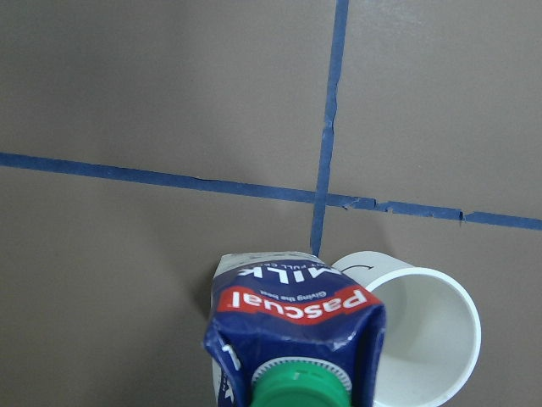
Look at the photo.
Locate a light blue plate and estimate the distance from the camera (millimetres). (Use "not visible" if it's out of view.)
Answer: not visible
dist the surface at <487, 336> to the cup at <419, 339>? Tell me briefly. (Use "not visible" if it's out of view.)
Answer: roughly 98 mm
